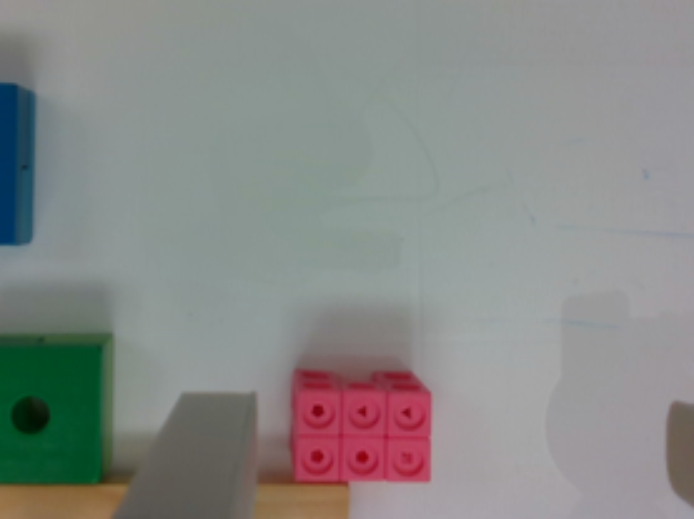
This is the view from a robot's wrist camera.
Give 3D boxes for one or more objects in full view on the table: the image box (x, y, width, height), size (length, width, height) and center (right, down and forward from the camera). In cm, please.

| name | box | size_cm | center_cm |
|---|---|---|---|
| pink plastic cubes | [291, 369, 140, 112] | [5.9, 4.2, 3.9] | [0.4, 7.3, 35.8] |

